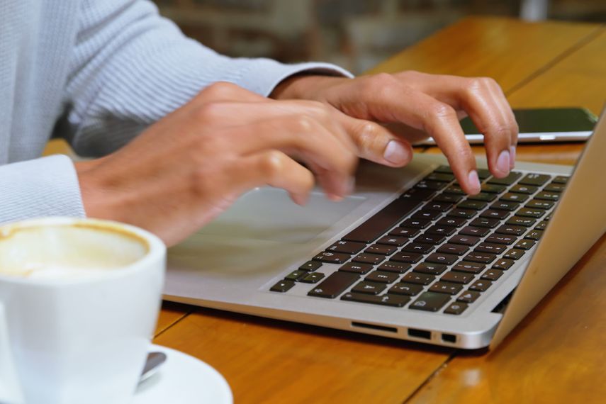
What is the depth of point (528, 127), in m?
1.298
